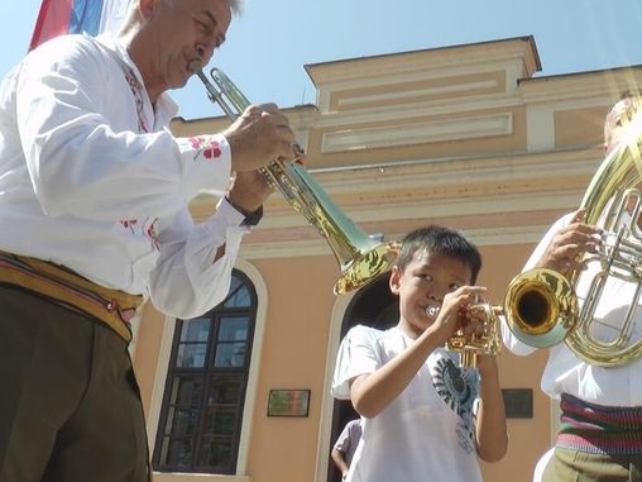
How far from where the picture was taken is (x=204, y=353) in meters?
8.24

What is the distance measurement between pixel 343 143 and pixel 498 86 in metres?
1.99

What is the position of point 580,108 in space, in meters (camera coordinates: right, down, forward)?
(2.91, -1.49, 7.84)

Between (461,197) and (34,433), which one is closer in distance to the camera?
(34,433)

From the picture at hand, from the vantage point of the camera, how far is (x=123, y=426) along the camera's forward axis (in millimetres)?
1711

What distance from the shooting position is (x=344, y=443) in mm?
4470

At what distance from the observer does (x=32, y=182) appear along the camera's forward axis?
5.28 ft

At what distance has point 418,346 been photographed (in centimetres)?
205

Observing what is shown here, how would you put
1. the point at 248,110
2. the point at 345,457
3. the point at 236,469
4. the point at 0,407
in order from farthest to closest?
1. the point at 236,469
2. the point at 345,457
3. the point at 248,110
4. the point at 0,407

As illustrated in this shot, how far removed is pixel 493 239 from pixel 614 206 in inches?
208

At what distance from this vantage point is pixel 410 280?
2.53 metres

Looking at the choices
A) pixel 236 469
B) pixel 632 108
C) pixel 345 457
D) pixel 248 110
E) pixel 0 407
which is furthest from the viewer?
pixel 236 469

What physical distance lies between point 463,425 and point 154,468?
6.25m

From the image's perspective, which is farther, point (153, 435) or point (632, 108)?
point (153, 435)

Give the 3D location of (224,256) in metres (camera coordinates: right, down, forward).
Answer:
(-0.28, 0.04, 2.08)

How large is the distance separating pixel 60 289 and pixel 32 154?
30 centimetres

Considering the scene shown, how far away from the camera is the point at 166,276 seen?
2093 mm

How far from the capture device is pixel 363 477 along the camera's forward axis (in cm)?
213

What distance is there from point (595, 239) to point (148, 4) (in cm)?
142

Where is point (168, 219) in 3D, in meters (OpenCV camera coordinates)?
(-0.46, -0.06, 2.15)

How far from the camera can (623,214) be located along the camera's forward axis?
212 centimetres

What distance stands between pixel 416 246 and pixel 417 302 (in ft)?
0.84

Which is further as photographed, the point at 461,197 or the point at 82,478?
the point at 461,197
